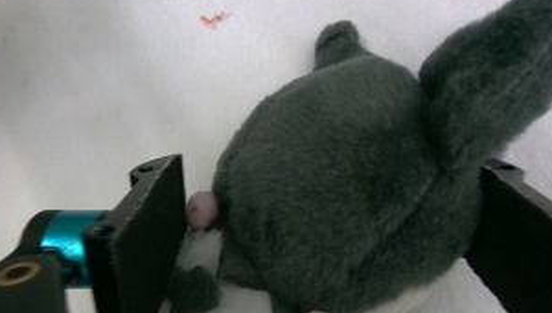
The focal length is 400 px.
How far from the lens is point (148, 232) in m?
0.074

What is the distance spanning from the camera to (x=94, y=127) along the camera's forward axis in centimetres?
16.6

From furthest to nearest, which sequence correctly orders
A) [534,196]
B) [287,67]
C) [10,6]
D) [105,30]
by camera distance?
[10,6] → [105,30] → [287,67] → [534,196]

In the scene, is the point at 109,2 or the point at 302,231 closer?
the point at 302,231

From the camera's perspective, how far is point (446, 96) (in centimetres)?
7.3

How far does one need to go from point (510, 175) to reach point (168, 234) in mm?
71

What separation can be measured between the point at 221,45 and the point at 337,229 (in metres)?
0.111

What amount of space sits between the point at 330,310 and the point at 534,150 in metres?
0.084

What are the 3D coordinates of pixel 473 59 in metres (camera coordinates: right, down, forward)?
(0.035, -0.017, 0.071)

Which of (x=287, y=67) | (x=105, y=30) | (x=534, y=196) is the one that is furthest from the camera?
(x=105, y=30)

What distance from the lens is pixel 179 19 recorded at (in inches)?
6.76

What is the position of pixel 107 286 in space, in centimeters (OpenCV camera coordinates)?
(-2.7, 2.1, 6.4)

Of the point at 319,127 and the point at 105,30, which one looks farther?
the point at 105,30

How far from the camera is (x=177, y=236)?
0.087 m

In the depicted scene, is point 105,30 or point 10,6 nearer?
point 105,30

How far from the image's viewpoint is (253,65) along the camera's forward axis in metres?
0.154

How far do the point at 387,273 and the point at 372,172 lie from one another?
0.020 meters

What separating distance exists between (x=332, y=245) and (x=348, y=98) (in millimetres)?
29

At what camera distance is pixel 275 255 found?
7.6cm

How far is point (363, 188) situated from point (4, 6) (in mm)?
223

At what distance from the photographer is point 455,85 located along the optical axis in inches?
2.83

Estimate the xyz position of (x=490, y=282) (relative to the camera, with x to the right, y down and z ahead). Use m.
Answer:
(0.043, 0.026, 0.080)

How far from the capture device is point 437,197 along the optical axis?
0.074 metres
